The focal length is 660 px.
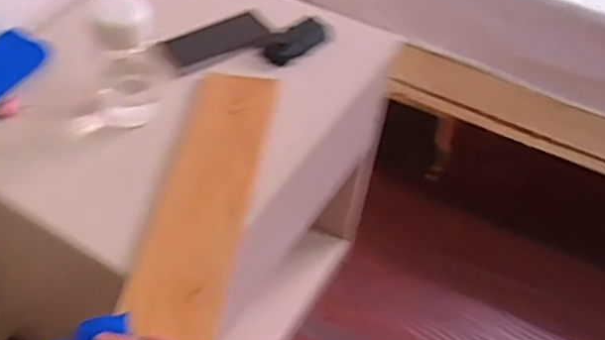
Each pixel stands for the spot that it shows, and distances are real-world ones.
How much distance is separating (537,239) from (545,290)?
0.343 ft

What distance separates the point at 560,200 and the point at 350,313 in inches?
18.14

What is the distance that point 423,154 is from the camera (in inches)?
57.40

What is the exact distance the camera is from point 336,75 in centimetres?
103.8

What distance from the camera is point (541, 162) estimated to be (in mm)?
1332

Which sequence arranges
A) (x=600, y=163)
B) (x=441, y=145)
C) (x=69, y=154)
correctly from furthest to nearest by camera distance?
1. (x=441, y=145)
2. (x=600, y=163)
3. (x=69, y=154)

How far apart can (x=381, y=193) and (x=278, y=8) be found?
1.916ft

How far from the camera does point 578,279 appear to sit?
1391 millimetres

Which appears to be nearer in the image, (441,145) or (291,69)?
(291,69)

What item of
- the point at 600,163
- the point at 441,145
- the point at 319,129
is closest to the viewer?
the point at 319,129

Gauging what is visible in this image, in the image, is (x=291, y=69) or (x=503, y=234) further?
(x=503, y=234)

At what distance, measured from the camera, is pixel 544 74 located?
4.600 ft

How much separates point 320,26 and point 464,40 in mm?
546

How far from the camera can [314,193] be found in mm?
1202

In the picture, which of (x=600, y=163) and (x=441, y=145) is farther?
(x=441, y=145)

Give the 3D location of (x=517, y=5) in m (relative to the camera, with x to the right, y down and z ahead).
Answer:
(0.400, -0.312, 1.344)

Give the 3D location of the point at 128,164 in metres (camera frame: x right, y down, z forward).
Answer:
(-0.211, -0.007, 0.779)

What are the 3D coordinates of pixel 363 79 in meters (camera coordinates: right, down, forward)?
(0.090, -0.138, 1.046)

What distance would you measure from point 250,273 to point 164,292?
57.8 cm

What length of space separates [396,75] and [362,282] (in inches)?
16.92

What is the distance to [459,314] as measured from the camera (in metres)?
1.312

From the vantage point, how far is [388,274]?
133.1 cm

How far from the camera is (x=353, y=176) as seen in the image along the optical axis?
4.041 feet
